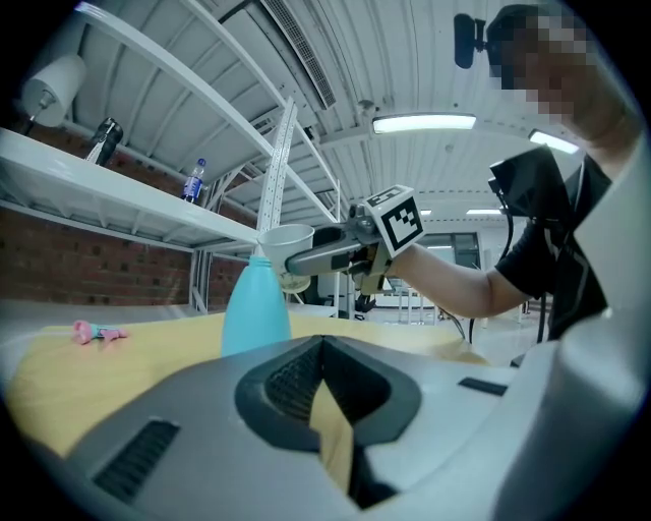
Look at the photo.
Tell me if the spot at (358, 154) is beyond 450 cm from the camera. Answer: nope
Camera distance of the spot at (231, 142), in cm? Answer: 52.3 cm
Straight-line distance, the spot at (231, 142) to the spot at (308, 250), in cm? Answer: 72.6 cm
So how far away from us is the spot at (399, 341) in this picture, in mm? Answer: 257 mm
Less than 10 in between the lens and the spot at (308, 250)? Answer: yep
